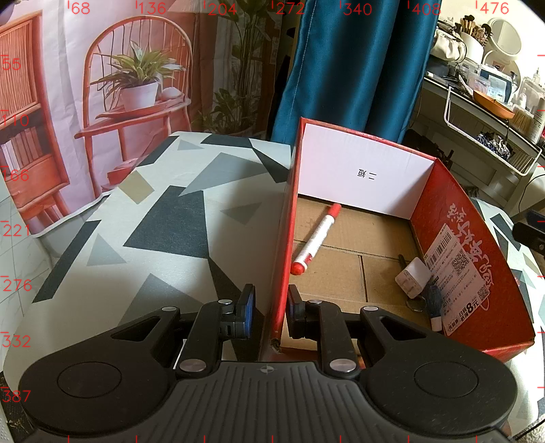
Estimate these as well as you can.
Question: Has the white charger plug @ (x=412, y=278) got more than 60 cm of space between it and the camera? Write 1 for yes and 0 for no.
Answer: 0

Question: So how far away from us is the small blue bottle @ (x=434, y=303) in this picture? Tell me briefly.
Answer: It's roughly 26.8 cm from the lens.

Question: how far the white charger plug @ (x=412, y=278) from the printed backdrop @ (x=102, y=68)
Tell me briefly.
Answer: They're about 92.6 cm apart.

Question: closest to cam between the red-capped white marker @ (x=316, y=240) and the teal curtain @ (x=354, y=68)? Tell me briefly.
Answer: The red-capped white marker is closest.

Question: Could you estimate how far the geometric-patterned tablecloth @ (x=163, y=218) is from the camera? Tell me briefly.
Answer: Looks like 33.5 cm.

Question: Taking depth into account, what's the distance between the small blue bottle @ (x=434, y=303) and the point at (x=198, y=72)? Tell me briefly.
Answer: Roughly 103.3 cm in a straight line.

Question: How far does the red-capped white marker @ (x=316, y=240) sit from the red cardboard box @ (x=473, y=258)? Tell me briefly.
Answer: roughly 20.1 cm

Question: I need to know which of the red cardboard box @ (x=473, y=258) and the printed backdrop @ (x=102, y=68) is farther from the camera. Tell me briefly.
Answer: That would be the printed backdrop.

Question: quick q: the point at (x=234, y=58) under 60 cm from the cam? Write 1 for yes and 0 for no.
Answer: 0

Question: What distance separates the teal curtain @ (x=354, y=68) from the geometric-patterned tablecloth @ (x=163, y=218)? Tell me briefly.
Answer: 45.2 cm

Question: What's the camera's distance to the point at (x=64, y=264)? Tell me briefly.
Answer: The camera is 24.8 cm from the point at (x=64, y=264).

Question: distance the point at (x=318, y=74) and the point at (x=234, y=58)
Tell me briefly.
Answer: I'd say 68.3 cm.

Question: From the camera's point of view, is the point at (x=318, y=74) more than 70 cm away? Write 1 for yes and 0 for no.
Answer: 0

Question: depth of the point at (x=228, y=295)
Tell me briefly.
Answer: Close to 26.6 cm.

